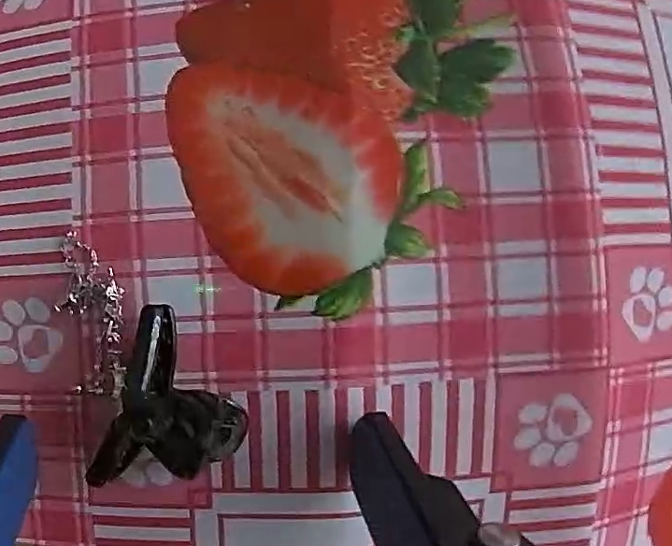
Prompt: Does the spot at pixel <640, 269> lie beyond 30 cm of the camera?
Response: nope

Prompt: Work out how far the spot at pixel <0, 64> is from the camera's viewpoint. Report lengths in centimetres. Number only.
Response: 12.2

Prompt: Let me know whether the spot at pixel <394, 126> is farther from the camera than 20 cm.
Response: nope

